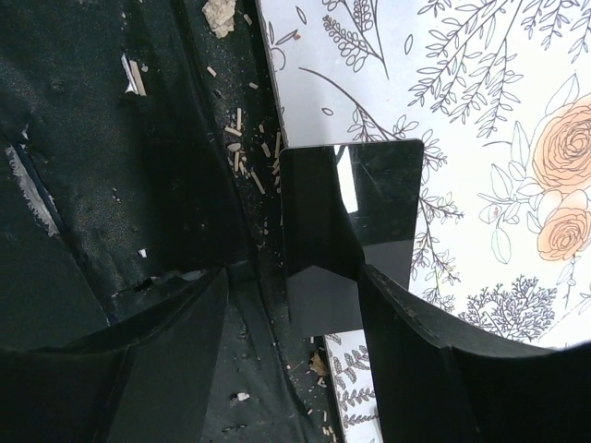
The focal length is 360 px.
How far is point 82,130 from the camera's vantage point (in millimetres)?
118

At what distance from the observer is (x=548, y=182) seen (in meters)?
0.148

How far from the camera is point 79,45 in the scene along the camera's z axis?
10.9cm

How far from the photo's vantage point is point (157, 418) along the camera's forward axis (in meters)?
0.075

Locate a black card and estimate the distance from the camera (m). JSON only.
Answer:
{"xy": [369, 198], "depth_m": 0.139}

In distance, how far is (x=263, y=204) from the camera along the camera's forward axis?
15.2 cm

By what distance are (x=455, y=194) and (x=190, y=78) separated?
108mm

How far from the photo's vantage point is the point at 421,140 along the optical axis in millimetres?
132

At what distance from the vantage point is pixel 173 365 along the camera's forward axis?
8.4 cm

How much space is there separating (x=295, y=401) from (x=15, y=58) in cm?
18.6

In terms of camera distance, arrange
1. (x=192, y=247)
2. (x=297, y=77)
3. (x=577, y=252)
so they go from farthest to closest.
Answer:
(x=577, y=252) > (x=192, y=247) > (x=297, y=77)

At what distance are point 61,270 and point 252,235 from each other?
7.3 centimetres

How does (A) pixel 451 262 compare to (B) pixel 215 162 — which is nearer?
(B) pixel 215 162

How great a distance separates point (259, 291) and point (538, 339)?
14.9cm

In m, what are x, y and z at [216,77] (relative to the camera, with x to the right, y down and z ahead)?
(-0.029, -0.053, 0.129)

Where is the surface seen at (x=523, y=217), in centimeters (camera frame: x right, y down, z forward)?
(9.7, -0.3, 15.4)

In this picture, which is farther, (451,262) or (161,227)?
(451,262)

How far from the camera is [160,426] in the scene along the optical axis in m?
0.077
